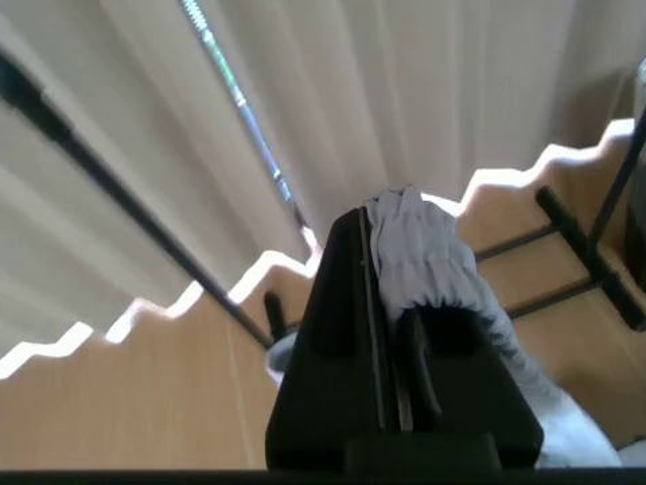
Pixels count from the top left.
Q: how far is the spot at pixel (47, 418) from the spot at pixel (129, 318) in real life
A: 29.6 cm
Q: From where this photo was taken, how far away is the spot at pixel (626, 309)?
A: 87.3 cm
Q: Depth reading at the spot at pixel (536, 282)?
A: 97.4 cm
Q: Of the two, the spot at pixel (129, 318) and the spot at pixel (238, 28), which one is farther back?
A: The spot at pixel (129, 318)
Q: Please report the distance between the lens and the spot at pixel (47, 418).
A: 111.0 cm
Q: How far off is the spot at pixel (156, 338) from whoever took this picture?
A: 114.9 cm
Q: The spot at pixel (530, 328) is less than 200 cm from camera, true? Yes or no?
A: Yes
